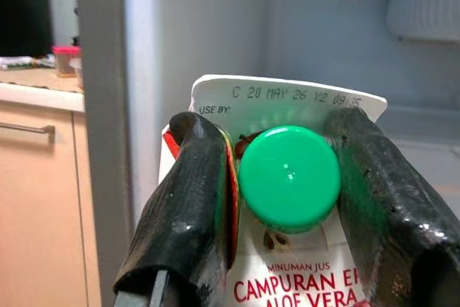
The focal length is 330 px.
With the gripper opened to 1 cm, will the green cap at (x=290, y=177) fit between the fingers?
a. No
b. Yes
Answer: a
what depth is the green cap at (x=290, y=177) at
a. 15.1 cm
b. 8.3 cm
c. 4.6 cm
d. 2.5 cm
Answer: b
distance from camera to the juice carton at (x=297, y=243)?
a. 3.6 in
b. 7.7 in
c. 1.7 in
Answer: a
